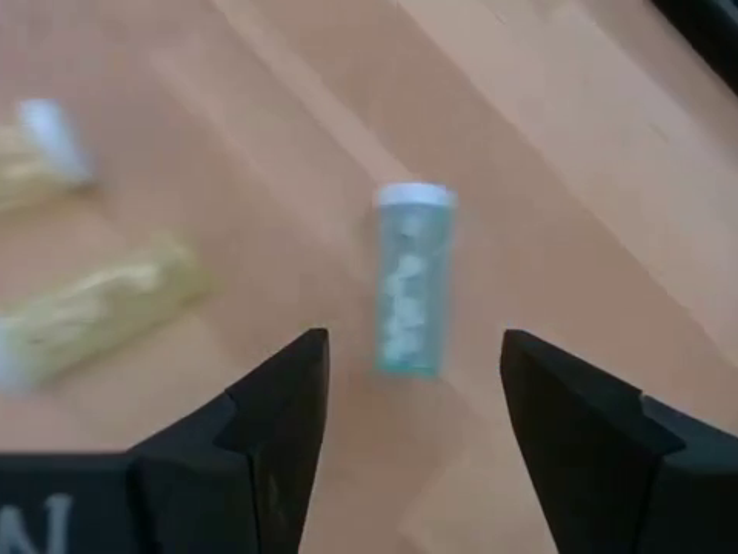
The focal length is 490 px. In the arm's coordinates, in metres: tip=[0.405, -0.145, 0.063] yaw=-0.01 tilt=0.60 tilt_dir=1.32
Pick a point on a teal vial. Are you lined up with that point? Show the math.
Teal vial: at (411, 277)
Where the gripper would land, going straight down: (369, 370)
Error right in the picture ≈ 0.011 m
Error up in the picture ≈ 0.030 m
Picture right, in the arm's axes = (cos(yaw), sin(yaw)) = (cos(-0.01), sin(-0.01)) = (1.000, -0.010)
Picture up, in the arm's axes = (-sin(yaw), cos(yaw)) = (0.010, 1.000)
Move = error right × picture right + error up × picture up = 0.011 × (1.000, -0.010) + 0.030 × (0.010, 1.000) = (0.011, 0.030) m
Target = tip + move = (0.405, -0.145) + (0.011, 0.030) = (0.416, -0.115) m
Distance to move = √(0.011² + 0.030²) = 0.032 m
Lined up (within 0.02 m)? 0.032 ≥ 0.02, so no
